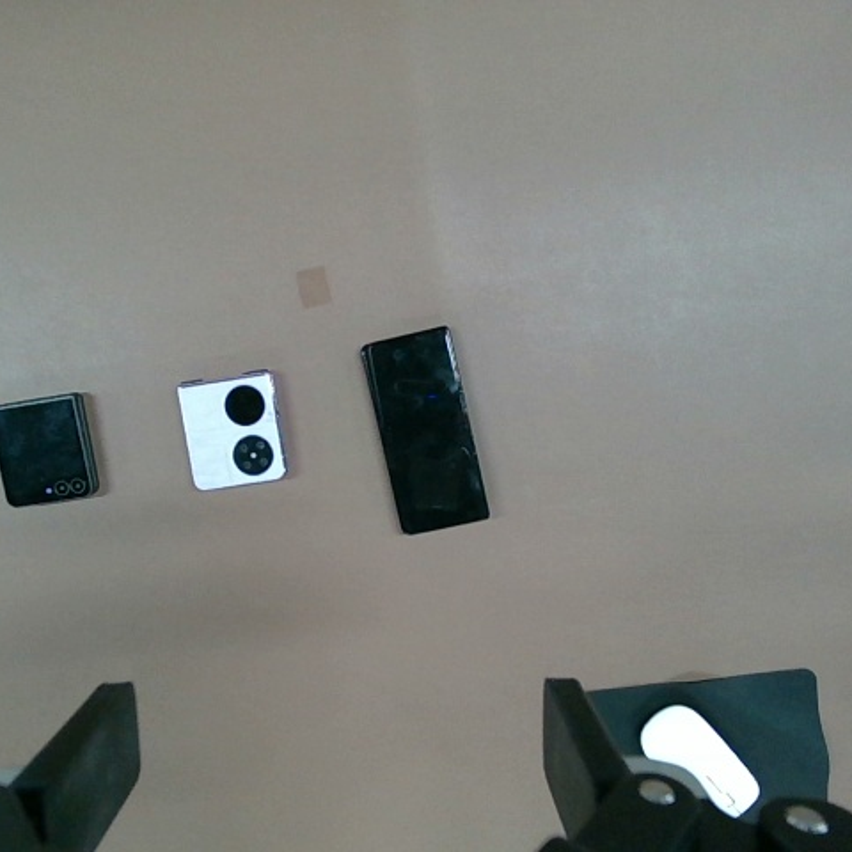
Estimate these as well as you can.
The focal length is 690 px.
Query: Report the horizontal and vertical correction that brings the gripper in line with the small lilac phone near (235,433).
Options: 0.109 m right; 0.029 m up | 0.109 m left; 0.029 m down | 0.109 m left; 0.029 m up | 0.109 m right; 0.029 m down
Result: 0.109 m left; 0.029 m up
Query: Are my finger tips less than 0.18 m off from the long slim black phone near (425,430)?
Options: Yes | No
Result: No
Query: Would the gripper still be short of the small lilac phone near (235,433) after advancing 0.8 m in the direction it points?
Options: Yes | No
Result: No
